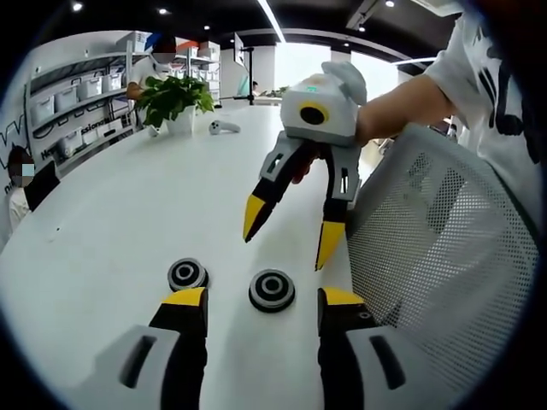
What distance separates the spot at pixel (412, 304) from the camera, in mm? Roughly is fine. Reply in plain English.

The image puts the spot at pixel (412, 304) at a depth of 120 mm.

Is the spot at pixel (227, 294) at a shallower depth than the spot at pixel (266, 268)?

yes

How far do you reckon the spot at pixel (139, 222) is from the spot at pixel (201, 243), in mm? Roughly is fine. Reply in plain English.

A string stretched from the spot at pixel (139, 222) to the spot at pixel (201, 243) would measure 132 mm.

For the log: distance between the spot at pixel (213, 85) and the spot at pixel (266, 268), in mm? Roughly is fine. Reply in plain English.

The vector from the spot at pixel (213, 85) to the spot at pixel (266, 268) has a length of 4390 mm.

Distance of the spot at pixel (412, 304) relative to the spot at pixel (227, 294), in mm? Roughly is fine. Reply in plain English.

The estimated distance from the spot at pixel (412, 304) to the spot at pixel (227, 294) is 192 mm.

